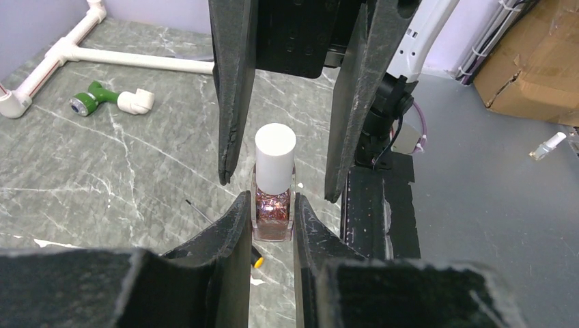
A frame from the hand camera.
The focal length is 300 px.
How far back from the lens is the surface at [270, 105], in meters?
Approximately 0.631 meters.

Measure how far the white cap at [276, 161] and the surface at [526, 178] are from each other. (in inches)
Approximately 26.2 inches.

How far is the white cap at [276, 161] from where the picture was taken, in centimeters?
Approximately 10.9 centimeters.

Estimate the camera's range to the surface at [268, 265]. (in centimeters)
Approximately 42.3 centimeters.

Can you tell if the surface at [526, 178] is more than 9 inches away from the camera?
Yes.

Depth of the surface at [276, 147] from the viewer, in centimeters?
Approximately 10.8 centimeters.

